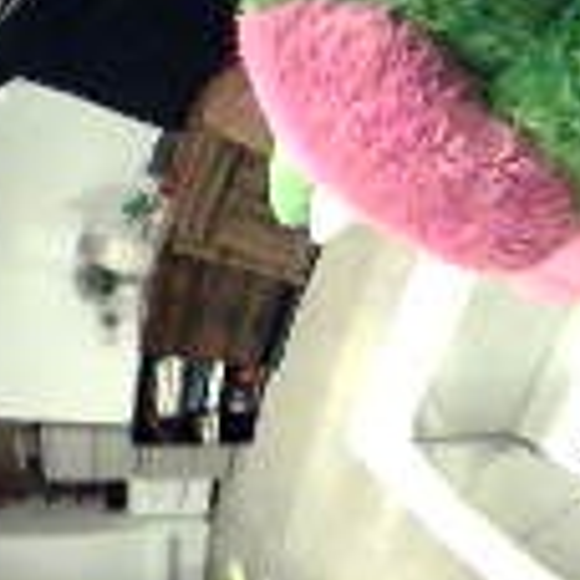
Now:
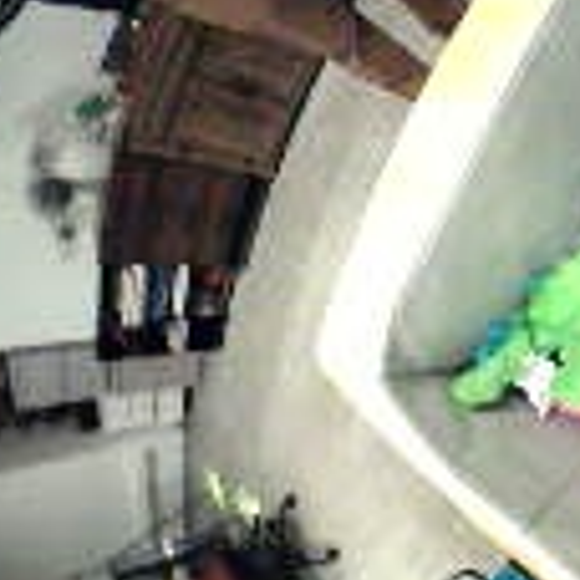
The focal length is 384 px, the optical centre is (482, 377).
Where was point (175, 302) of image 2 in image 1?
[209, 395]
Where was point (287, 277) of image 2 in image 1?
[317, 377]
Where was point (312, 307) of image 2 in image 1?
[341, 406]
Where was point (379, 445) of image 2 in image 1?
[404, 532]
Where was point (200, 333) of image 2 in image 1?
[232, 426]
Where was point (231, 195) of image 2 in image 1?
[266, 299]
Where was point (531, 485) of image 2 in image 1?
[522, 517]
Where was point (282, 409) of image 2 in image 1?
[308, 504]
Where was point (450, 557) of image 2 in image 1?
out of view
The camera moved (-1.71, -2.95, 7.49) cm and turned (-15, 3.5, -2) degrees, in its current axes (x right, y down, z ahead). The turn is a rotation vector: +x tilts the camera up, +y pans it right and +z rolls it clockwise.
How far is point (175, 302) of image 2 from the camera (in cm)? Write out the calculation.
Same point in image 1: (209, 395)
Lens distortion: too large to triangulate
Depth by eye ~ 184.5 cm
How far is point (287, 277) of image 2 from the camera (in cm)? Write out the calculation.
Same point in image 1: (317, 377)
Lens distortion: too large to triangulate
Depth by eye ~ 181.2 cm
